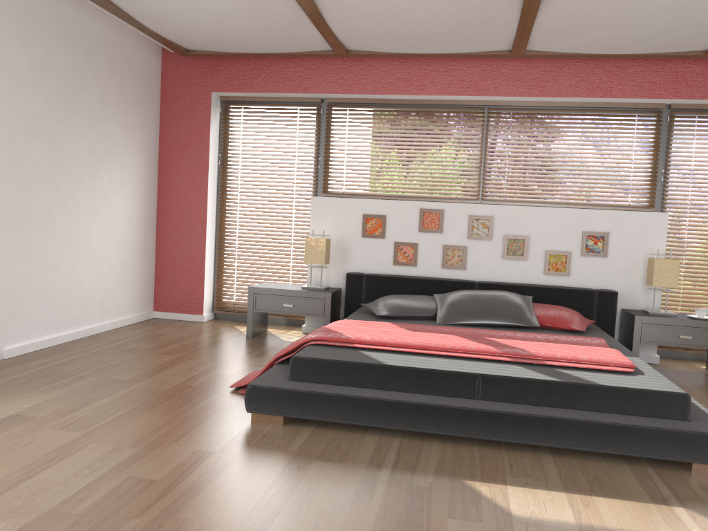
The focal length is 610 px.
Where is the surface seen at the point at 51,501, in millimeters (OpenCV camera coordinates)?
(-1010, 789, 2048)

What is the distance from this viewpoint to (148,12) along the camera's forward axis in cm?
424

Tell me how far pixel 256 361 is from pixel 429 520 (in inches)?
93.5

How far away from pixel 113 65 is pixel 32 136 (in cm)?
115

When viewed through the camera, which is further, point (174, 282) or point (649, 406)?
point (174, 282)

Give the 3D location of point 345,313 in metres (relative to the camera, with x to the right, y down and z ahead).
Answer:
(-0.07, 0.40, 5.15)

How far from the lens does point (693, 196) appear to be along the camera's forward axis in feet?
16.7

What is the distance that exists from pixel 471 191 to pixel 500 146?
0.45m

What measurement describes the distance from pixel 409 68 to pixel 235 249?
2.30 m

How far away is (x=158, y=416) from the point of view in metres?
2.97

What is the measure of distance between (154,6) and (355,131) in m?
2.01

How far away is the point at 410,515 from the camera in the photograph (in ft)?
6.85

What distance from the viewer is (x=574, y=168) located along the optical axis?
5198mm

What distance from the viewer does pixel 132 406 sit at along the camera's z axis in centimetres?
309

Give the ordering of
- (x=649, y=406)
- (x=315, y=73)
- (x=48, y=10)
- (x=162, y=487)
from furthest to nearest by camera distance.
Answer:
1. (x=315, y=73)
2. (x=48, y=10)
3. (x=649, y=406)
4. (x=162, y=487)

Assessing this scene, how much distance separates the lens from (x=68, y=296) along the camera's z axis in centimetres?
452

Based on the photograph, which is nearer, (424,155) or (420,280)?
(420,280)

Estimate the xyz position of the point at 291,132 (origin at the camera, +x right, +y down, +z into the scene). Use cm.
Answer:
(-57, -122, 562)

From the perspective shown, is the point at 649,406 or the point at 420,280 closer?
the point at 649,406

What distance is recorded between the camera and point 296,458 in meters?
2.53

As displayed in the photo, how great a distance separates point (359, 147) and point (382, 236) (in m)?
0.92

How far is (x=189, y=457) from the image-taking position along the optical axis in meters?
2.49

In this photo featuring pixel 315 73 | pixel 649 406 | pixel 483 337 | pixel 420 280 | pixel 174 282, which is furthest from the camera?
pixel 174 282
